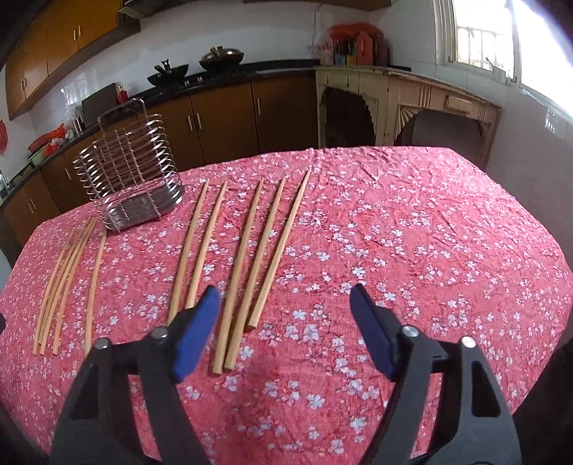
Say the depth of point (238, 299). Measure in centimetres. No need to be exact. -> Looks like 18 cm.
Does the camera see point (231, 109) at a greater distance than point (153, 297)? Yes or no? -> Yes
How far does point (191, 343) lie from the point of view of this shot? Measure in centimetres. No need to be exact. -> Point (191, 343) sits about 7 cm away.
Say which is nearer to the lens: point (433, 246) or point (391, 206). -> Looks like point (433, 246).
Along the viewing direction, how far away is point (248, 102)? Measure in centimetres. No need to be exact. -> It's 114 cm away.
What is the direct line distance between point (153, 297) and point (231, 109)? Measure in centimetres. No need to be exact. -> Just about 128 cm.
